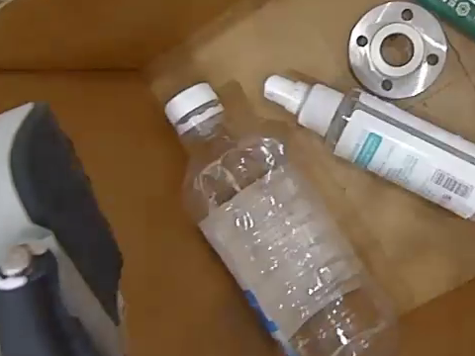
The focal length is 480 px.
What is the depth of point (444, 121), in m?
0.28
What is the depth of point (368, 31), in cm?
26.1
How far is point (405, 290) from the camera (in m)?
0.29
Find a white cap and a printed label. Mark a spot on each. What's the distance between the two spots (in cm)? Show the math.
White cap: pixel (192, 105), depth ≈ 26.8 cm
Printed label: pixel (411, 151), depth ≈ 25.0 cm
Gap in the image plane ≈ 12.2 cm
Depth gap = 26.8 − 25.0 = 1.8 cm
Straight-line distance = √(gap in the image plane² + depth gap²) = √(12.2² + 1.8²) = 12.3 cm
